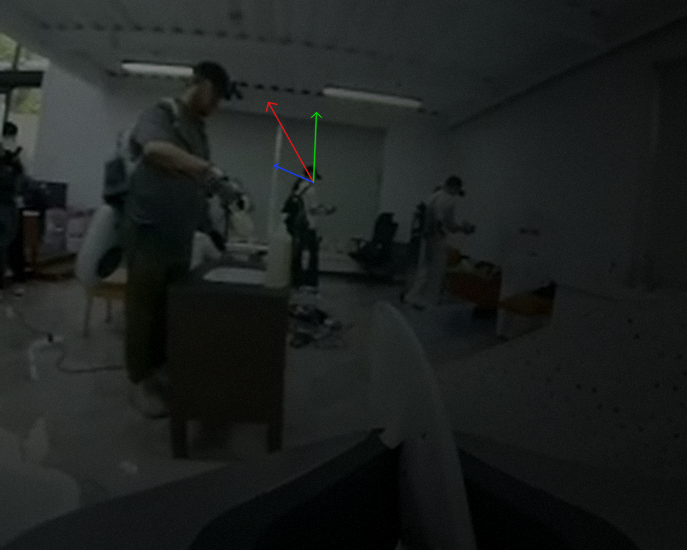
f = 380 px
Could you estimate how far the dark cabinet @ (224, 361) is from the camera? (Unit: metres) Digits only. 1.56
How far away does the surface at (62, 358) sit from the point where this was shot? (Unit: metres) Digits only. 2.40
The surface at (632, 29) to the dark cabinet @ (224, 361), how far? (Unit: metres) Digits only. 3.41
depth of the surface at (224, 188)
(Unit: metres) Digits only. 1.71
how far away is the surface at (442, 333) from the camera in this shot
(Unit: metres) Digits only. 3.76
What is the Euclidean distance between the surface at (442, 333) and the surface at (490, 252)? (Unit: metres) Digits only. 1.41
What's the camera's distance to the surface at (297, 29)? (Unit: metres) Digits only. 3.54
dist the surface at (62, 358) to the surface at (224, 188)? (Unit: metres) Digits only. 1.85
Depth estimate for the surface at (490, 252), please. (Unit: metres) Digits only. 4.50
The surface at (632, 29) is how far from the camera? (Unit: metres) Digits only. 2.01
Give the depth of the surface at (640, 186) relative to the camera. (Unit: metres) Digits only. 2.33
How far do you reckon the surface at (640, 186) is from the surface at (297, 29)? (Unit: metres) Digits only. 3.55
